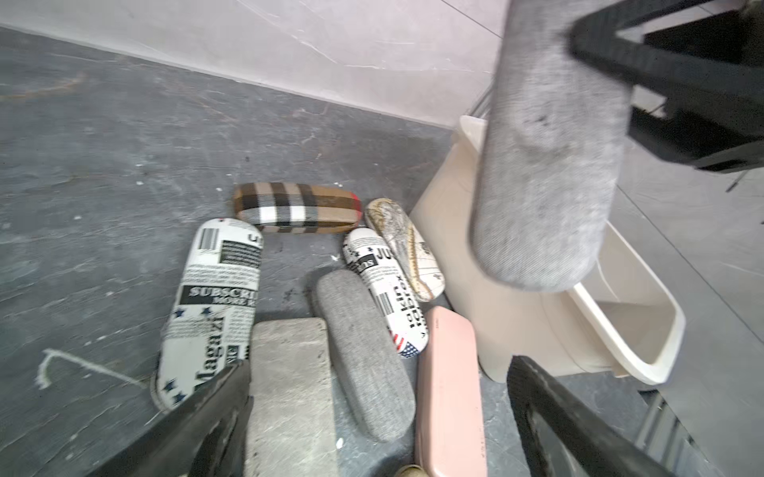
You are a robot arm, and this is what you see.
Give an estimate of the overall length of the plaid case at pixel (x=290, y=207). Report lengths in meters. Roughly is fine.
approx. 0.16 m
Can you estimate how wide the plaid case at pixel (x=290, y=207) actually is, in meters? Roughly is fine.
approx. 0.06 m
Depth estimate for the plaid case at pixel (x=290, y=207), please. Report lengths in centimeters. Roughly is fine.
approx. 32 cm
